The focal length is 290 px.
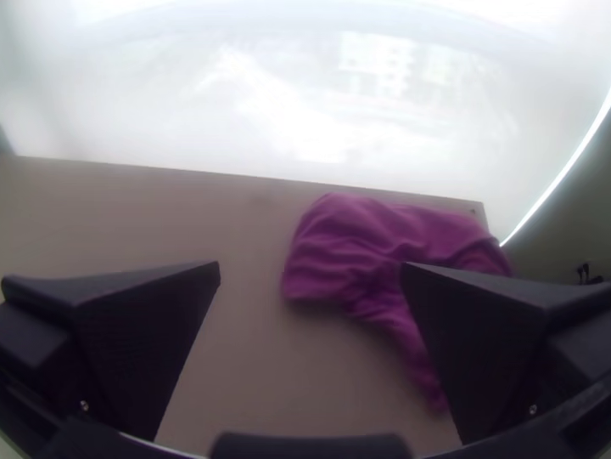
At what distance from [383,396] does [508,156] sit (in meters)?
0.513

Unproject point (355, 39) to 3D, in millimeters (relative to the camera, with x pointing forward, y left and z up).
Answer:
(384, -78, 296)

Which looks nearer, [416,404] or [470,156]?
[416,404]

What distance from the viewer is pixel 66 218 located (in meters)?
0.365

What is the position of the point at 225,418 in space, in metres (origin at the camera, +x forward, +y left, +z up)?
(0.241, 0.080, -0.192)

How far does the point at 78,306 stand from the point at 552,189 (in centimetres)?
78.8

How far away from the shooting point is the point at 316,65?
0.437 meters

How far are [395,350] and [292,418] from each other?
12.4 cm

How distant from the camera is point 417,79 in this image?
41.1 centimetres

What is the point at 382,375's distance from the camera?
26.2 centimetres

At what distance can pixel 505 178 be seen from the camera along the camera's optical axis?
20.72 inches

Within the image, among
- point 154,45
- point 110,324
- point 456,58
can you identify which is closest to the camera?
point 110,324

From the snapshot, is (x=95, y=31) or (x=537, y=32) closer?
(x=537, y=32)

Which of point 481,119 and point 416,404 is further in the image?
point 481,119

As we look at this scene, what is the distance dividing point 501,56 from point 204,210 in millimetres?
512

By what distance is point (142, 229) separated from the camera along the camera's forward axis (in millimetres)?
355

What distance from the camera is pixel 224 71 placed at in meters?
0.473

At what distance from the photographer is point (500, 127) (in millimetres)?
433

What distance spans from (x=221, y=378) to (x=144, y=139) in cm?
63.3

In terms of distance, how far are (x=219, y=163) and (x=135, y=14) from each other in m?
0.403

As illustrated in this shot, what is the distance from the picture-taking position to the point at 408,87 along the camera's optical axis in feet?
1.406

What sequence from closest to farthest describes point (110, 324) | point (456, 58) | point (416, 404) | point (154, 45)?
point (110, 324) < point (416, 404) < point (456, 58) < point (154, 45)

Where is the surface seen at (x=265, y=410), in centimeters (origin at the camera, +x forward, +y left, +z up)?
(24.6, 4.0, -18.1)
